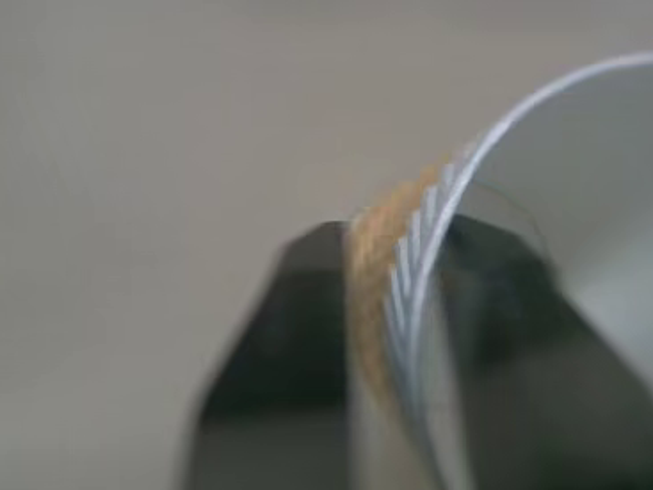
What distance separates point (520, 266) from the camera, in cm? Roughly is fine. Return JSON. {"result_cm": 7}
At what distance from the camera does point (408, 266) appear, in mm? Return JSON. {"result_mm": 85}
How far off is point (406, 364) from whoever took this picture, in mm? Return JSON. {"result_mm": 85}
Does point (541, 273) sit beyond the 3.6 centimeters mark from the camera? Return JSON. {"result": true}
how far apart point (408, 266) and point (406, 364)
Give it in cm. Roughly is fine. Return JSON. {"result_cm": 1}
